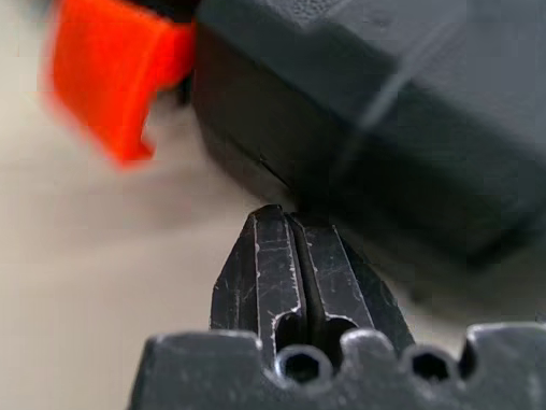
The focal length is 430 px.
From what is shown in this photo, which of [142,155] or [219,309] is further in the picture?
[142,155]

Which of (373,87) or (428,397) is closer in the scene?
(428,397)

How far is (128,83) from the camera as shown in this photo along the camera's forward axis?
0.084 metres

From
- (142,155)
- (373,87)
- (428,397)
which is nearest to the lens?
(428,397)

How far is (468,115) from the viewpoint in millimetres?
65

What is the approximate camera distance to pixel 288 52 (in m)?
0.073

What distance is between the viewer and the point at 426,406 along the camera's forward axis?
0.152 ft

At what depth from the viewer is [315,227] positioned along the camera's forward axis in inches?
3.12

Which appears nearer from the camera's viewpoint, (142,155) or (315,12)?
(315,12)

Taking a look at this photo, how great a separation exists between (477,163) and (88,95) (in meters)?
0.076

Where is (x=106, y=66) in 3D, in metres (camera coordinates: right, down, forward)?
(-0.034, -0.028, 0.085)

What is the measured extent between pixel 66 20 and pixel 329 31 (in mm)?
57

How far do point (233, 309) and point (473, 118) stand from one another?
1.80 inches

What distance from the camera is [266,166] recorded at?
0.101 metres

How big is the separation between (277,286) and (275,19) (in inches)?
1.76

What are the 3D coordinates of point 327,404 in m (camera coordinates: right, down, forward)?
(0.006, 0.022, 0.046)

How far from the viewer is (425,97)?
6.7 cm

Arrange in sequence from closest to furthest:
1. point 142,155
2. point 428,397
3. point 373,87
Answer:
point 428,397 < point 373,87 < point 142,155

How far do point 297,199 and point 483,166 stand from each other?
4.5 centimetres

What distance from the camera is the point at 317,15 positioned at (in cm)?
7.3

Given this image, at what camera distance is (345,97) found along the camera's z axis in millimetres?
71

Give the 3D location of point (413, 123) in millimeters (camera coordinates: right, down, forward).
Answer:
(22, -13, 68)

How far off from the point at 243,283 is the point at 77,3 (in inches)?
2.65
